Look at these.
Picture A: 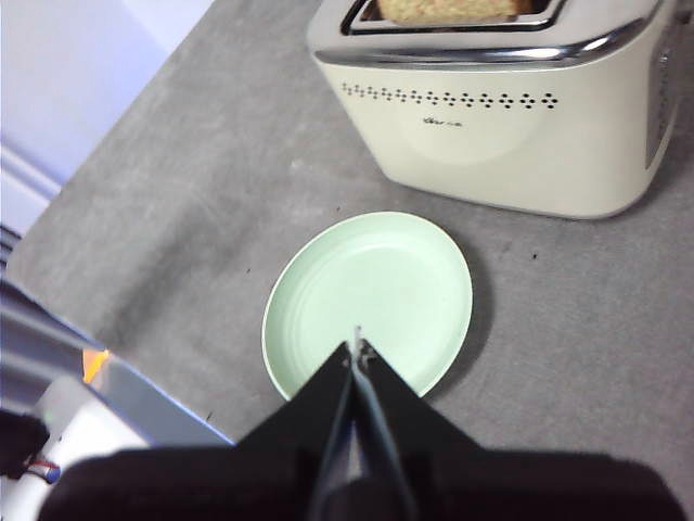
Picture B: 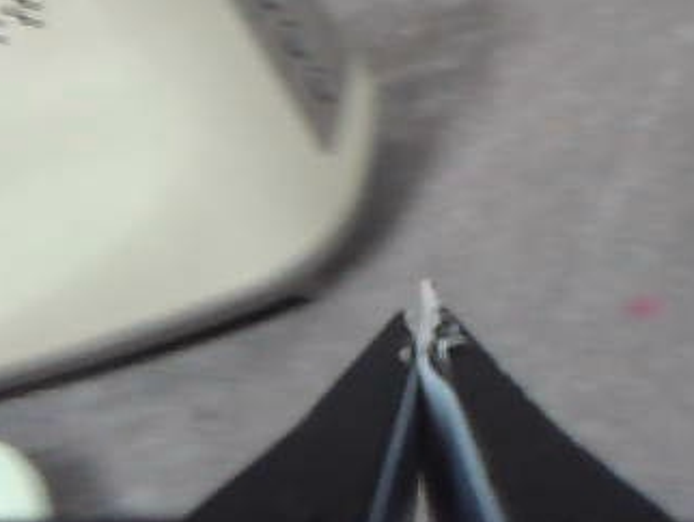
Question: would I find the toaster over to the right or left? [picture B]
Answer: left

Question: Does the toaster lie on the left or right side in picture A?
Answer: right

